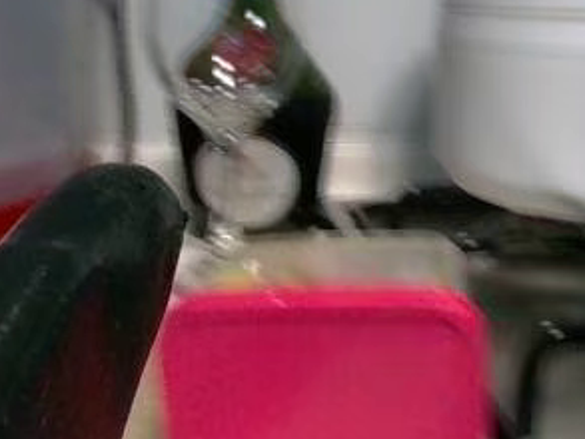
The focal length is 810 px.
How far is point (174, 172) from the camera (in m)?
0.557
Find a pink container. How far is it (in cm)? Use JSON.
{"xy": [316, 396], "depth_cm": 22.5}
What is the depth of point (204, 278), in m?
0.241
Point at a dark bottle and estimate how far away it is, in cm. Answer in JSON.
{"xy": [266, 188], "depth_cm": 46.2}
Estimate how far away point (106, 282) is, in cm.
7.4
